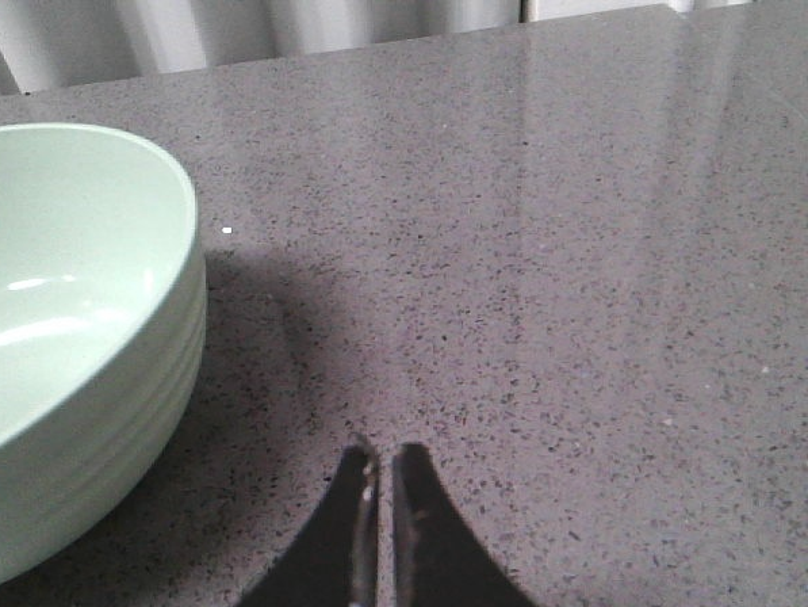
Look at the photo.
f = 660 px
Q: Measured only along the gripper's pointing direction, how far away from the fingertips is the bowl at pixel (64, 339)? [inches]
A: 7.0 in
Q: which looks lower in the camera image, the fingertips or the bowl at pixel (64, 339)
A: the fingertips
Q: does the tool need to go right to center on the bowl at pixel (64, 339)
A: no
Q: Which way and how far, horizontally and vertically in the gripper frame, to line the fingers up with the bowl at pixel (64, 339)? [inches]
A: 5.5 in to the left / 1.8 in down
